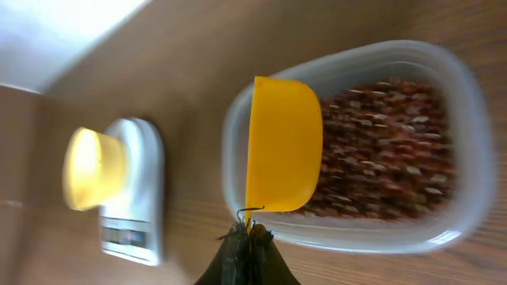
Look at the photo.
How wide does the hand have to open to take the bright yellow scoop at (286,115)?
about 3.3 centimeters
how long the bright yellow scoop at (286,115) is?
about 6.0 centimeters
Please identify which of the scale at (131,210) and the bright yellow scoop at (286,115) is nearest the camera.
the bright yellow scoop
